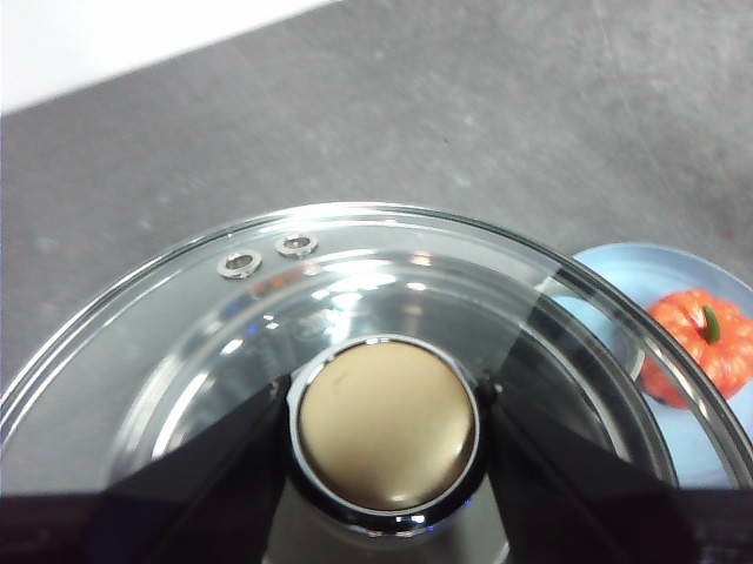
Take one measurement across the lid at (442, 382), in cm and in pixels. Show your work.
Real size ≈ 20.1 cm
Opposite edges: (12, 382), (708, 382)
Size in the image = 708 - 12 = 696 px
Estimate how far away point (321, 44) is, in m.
0.64
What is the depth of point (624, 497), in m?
0.08
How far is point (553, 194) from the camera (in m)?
0.51
